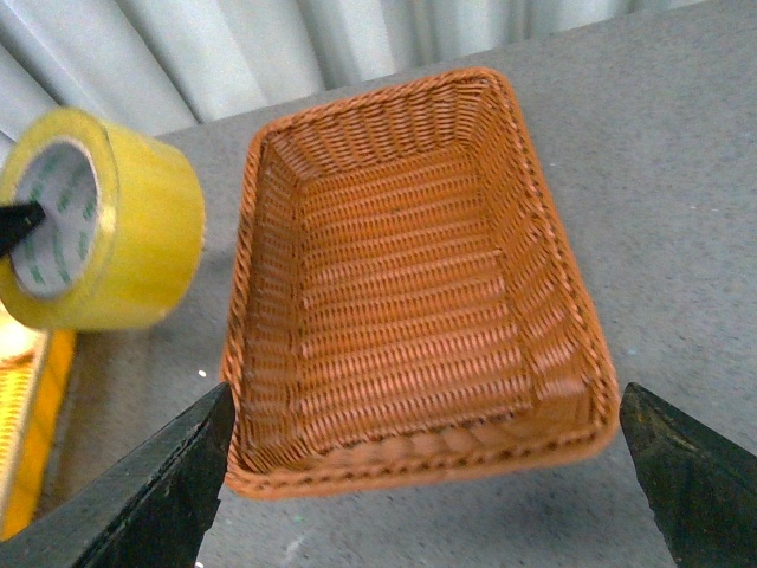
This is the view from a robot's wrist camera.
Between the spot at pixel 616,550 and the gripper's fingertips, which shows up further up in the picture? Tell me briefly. In the picture, the gripper's fingertips appear further up.
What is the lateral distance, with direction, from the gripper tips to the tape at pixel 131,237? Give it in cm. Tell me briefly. Probably 12.3 centimeters left.
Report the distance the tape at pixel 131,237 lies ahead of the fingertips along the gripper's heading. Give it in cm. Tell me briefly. 12.4 centimeters along the approach axis.
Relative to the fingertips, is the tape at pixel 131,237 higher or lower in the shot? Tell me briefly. In the shot, the tape at pixel 131,237 appears higher than the fingertips.
